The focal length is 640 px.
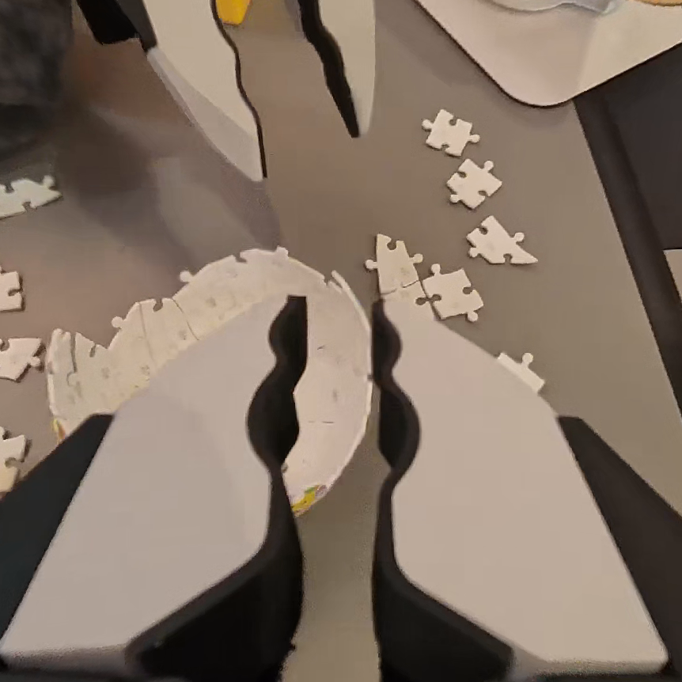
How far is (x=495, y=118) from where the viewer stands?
0.433 metres

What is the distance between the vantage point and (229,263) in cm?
30.3

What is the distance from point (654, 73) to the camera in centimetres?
45.6

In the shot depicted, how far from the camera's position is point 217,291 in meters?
0.313

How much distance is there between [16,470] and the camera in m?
0.316

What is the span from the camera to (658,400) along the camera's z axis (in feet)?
1.147

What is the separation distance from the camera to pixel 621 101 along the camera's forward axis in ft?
1.457
